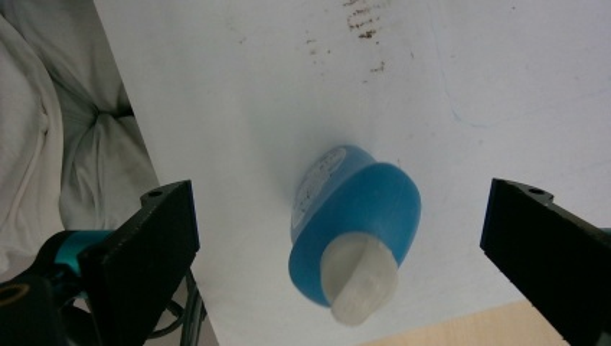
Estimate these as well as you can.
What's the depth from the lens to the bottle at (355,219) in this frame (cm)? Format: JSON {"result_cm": 15.1}
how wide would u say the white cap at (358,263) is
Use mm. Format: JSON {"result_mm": 33}
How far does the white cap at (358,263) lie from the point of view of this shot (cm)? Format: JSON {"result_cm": 13.6}
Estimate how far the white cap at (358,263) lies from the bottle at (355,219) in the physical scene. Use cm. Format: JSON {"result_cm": 2.3}
